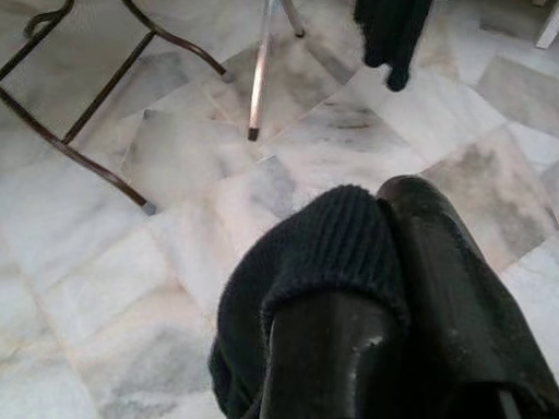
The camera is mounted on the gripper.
greater camera distance (the surface at (x=495, y=69), the surface at (x=69, y=258)):
The surface at (x=495, y=69)
camera range to the surface at (x=320, y=58):
125 centimeters
measured depth of the surface at (x=462, y=104):
117 centimeters
camera proximity the surface at (x=62, y=177) vs the surface at (x=391, y=288):
The surface at (x=391, y=288)
lens-to-surface at (x=13, y=238) distance:
97 centimeters
